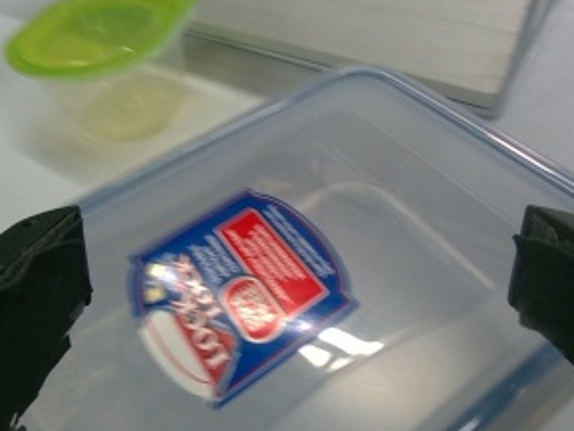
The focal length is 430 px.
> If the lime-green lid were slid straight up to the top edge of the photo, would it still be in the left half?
yes
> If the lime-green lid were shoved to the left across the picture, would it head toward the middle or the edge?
the edge
